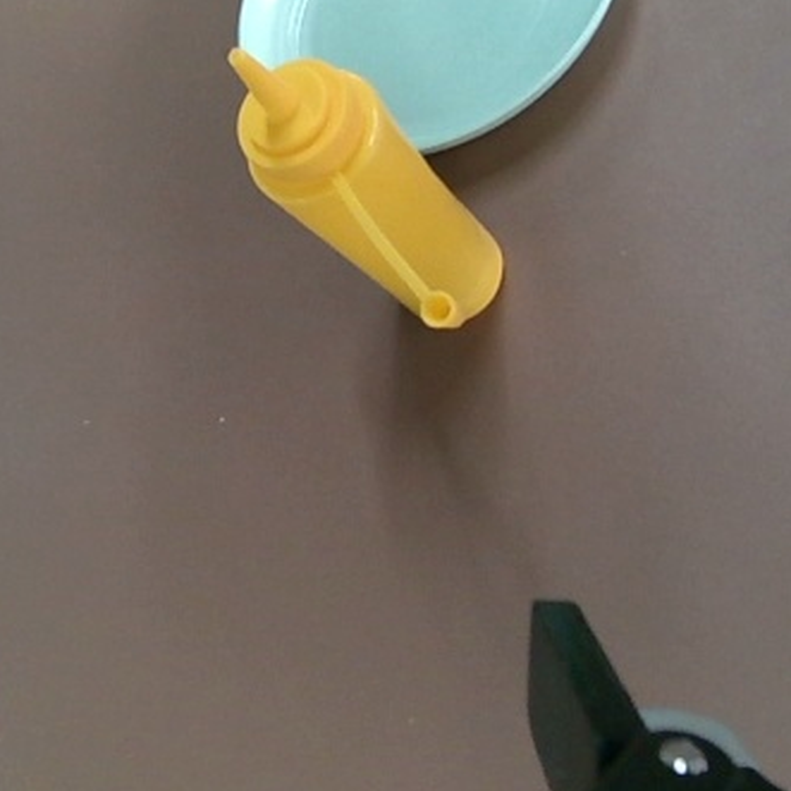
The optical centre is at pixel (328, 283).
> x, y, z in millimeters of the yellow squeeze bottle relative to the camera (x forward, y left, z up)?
(269, 1, 39)
